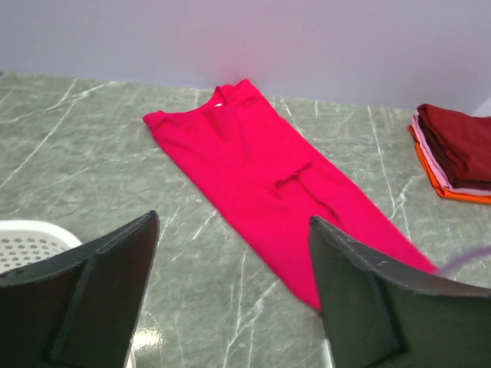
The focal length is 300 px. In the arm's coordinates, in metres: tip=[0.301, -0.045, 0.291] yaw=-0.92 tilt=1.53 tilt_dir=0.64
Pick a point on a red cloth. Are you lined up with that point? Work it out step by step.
Red cloth: pixel (261, 174)
Spot straight below the gripper: (182, 333)
Offset right in the image ≈ 0.103 m
Offset up in the image ≈ 0.265 m
Image right, in the arm's axes = (cos(yaw), sin(yaw)) = (cos(-0.92), sin(-0.92)) = (0.606, -0.796)
Image up, in the arm's axes = (-sin(yaw), cos(yaw)) = (0.796, 0.606)
Move = offset right × image right + offset up × image up = 0.103 × (0.606, -0.796) + 0.265 × (0.796, 0.606) = (0.273, 0.079) m
Goal = tip + move = (0.301, -0.045) + (0.273, 0.079) = (0.574, 0.034) m
Length of the move = √(0.273² + 0.079²) = 0.284 m
Lined up (within 0.02 m)? 0.284 ≥ 0.02, so no
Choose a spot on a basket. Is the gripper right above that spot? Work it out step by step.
Basket: pixel (28, 241)
Spot straight below the gripper: (182, 333)
Offset right in the image ≈ -0.180 m
Offset up in the image ≈ 0.066 m
Image right, in the arm's axes = (cos(yaw), sin(yaw)) = (cos(-0.92), sin(-0.92)) = (0.606, -0.796)
Image up, in the arm's axes = (-sin(yaw), cos(yaw)) = (0.796, 0.606)
Move = offset right × image right + offset up × image up = -0.180 × (0.606, -0.796) + 0.066 × (0.796, 0.606) = (-0.057, 0.183) m
Goal = tip + move = (0.301, -0.045) + (-0.057, 0.183) = (0.244, 0.138) m
Length of the move = √((-0.057)² + 0.183²) = 0.192 m
Lined up (within 0.02 m)? 0.192 ≥ 0.02, so no
